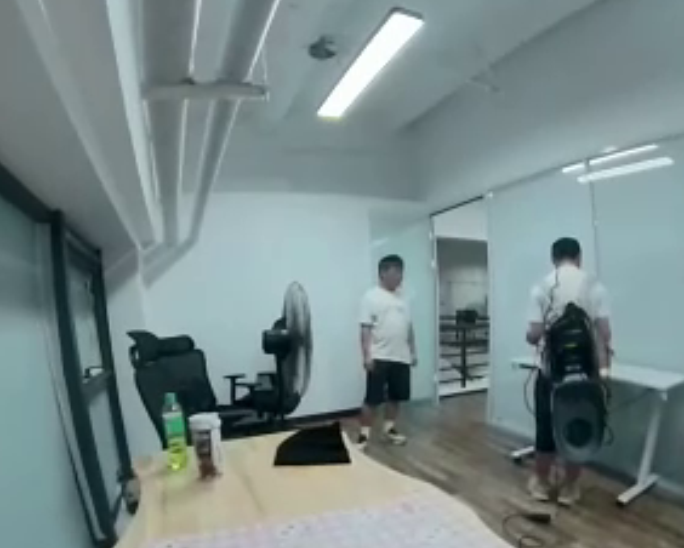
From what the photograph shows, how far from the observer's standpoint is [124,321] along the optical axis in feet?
7.176

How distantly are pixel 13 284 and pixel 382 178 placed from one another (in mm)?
3813

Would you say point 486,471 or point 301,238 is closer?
point 486,471

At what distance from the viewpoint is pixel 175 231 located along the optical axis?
2853 mm

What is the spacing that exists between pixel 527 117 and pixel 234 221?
2.782m

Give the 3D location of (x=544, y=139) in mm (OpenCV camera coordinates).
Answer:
(1676, -1188, 3054)

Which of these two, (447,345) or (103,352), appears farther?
(447,345)

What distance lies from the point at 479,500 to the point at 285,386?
1470 mm

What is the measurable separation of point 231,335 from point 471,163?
9.562ft

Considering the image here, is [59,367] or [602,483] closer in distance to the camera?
[59,367]

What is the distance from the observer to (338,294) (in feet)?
12.850

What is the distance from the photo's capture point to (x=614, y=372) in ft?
7.093

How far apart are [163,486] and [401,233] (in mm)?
3850

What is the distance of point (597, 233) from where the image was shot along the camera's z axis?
270.5 cm

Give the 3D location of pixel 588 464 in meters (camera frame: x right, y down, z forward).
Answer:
(2.014, 1.335, 2.407)

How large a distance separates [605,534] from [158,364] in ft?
8.659

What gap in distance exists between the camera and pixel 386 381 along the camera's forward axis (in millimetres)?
3039

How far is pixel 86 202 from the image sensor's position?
1394 millimetres

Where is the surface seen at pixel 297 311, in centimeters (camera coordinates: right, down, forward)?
(-27.7, 22.7, 228.5)

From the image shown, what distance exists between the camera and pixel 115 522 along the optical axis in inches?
55.11

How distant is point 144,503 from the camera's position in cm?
70.6

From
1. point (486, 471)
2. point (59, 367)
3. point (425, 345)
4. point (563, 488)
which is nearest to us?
point (59, 367)

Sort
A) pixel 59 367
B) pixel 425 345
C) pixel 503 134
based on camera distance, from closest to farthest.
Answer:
pixel 59 367 < pixel 503 134 < pixel 425 345
